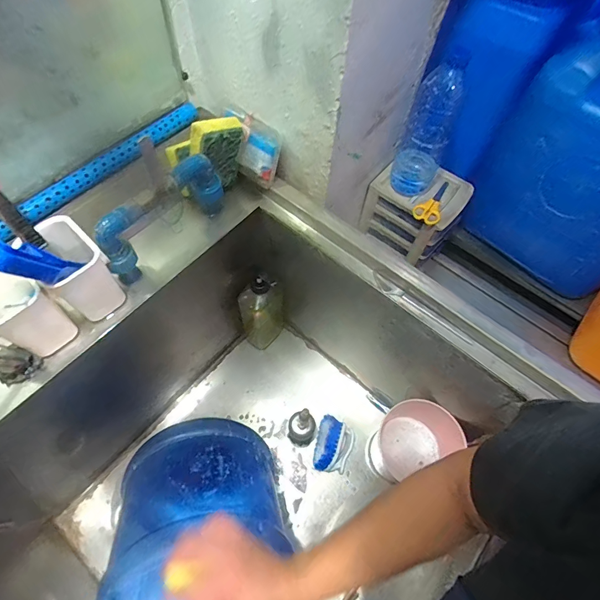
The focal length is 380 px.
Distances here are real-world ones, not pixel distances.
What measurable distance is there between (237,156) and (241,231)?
0.14m

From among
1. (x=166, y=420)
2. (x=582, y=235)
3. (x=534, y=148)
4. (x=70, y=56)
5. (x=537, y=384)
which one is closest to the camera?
(x=70, y=56)

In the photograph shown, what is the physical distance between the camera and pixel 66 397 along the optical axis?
0.81 m

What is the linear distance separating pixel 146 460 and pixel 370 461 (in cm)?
46.3

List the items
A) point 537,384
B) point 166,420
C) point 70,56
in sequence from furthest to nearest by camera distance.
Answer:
point 166,420
point 537,384
point 70,56

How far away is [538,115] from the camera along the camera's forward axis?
0.64 m

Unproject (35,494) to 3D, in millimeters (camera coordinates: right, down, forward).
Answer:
(-555, 407, 795)

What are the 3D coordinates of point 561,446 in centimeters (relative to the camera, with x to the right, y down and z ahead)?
(18.2, 10.2, 26.4)

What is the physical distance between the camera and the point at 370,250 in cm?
56.2

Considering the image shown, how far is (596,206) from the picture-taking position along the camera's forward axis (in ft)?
2.21

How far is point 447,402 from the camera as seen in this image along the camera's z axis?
0.67m

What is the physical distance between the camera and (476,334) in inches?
20.61

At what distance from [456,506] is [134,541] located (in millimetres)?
402

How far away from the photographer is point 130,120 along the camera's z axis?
553mm

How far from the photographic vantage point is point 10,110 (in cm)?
44.5

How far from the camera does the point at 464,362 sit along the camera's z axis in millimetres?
545

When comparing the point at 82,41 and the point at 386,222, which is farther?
the point at 386,222

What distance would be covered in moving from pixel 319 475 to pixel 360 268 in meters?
0.49

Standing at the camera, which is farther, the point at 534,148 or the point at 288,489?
the point at 288,489

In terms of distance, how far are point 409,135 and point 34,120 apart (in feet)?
1.83

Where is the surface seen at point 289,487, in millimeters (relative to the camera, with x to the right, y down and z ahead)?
(-23, 394, 797)

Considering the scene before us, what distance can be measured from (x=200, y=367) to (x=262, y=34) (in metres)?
0.69

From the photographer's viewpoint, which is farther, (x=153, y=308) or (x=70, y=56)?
(x=153, y=308)
